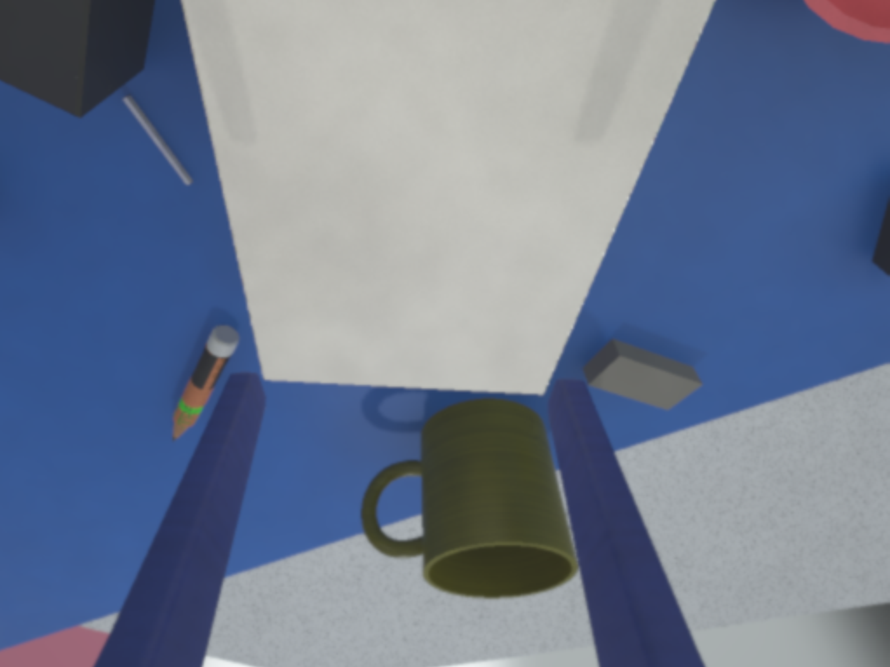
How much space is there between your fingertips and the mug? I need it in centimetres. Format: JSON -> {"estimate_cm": 13.4}
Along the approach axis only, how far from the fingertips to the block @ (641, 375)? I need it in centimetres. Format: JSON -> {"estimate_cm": 8.4}
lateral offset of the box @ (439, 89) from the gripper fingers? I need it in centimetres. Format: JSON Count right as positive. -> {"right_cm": 0.7}
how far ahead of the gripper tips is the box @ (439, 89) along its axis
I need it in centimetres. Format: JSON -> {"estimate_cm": 4.7}
